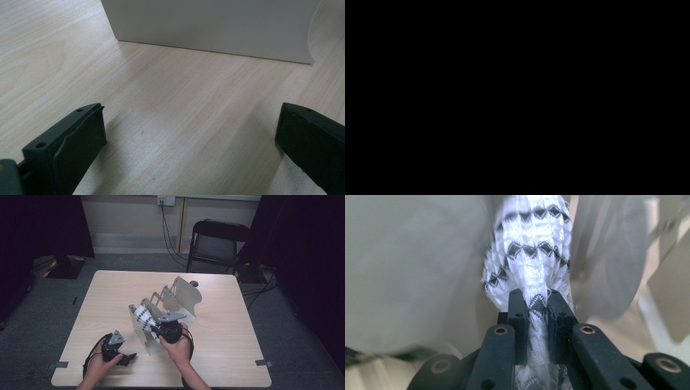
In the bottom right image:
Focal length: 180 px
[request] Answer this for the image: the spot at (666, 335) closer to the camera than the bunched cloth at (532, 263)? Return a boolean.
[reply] false
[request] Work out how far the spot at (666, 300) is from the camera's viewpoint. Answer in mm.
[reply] 185
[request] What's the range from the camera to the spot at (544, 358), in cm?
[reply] 8.2
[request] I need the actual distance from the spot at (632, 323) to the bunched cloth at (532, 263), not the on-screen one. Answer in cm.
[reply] 16.5
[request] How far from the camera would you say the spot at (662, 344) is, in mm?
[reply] 182
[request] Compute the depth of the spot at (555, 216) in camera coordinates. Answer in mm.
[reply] 117
